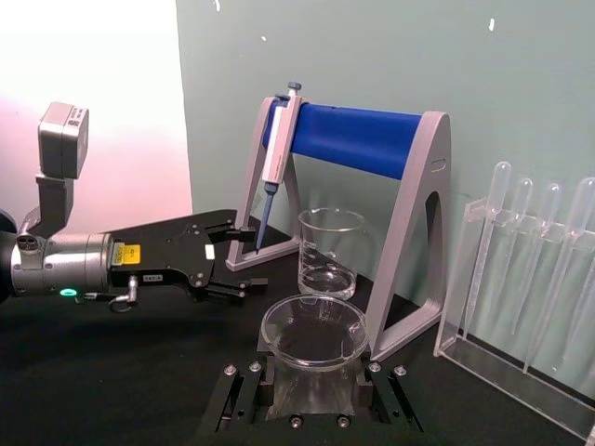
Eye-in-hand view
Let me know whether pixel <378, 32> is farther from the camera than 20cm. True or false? true
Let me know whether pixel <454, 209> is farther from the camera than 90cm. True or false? false
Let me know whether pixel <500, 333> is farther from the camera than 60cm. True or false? false
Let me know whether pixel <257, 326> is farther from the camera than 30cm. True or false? true
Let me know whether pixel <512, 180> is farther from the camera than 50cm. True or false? false
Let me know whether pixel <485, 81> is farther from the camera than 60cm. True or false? false
